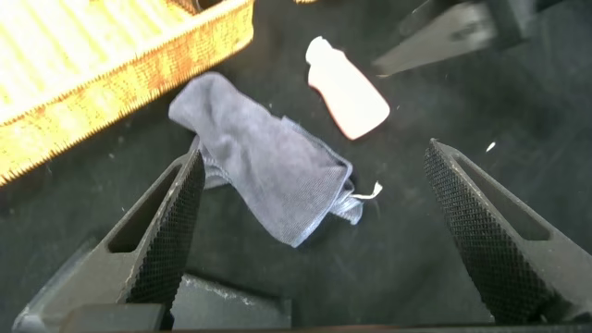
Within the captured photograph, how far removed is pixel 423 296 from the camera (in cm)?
27.0

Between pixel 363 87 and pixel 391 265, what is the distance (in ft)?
0.587

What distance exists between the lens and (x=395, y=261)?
27.9cm

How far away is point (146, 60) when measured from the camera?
0.249m

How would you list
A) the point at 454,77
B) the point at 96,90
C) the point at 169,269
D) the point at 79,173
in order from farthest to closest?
the point at 454,77, the point at 79,173, the point at 96,90, the point at 169,269

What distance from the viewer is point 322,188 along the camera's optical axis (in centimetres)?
23.9

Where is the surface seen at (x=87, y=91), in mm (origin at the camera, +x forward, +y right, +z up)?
(232, -159, 58)

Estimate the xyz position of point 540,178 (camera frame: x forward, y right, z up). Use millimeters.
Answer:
(341, 289, -16)

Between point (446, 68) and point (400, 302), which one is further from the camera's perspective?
point (446, 68)

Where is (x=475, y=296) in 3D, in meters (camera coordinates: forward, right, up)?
(0.278, 0.174, -0.123)

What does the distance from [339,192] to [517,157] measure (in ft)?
0.829

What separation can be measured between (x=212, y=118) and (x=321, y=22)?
21.1 cm

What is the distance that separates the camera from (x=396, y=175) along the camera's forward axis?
12.29 inches

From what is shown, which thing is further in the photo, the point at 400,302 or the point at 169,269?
the point at 400,302

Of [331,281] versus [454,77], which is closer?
[331,281]

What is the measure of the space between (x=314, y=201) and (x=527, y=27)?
17.8cm

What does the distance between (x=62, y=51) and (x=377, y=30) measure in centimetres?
35.8

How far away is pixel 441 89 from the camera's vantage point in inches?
14.45

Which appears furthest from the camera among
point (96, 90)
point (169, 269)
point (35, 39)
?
point (35, 39)

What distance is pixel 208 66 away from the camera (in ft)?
1.032

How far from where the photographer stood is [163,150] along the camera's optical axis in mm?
282

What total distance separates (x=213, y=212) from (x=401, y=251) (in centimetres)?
18.0

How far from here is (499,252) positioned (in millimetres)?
78
